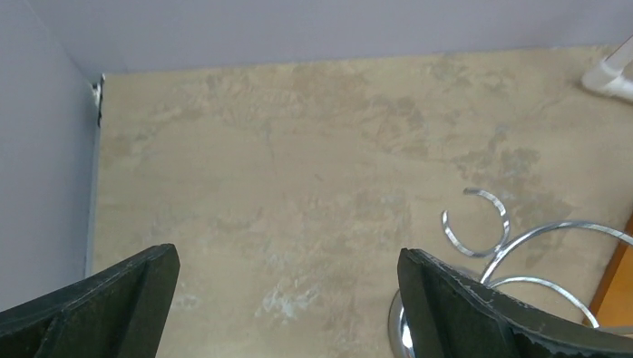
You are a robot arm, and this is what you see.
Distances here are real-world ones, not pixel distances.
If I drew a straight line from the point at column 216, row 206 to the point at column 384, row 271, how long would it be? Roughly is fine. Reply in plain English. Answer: The vector from the point at column 216, row 206 to the point at column 384, row 271 has a length of 9 in.
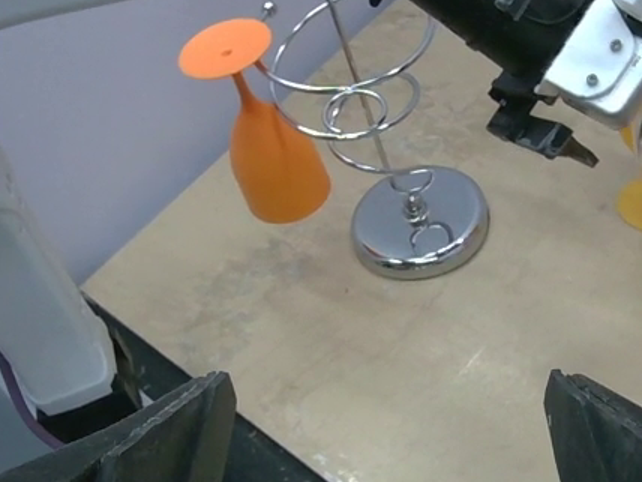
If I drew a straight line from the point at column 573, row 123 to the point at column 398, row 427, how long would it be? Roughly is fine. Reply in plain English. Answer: The vector from the point at column 573, row 123 to the point at column 398, row 427 has a length of 16 in.
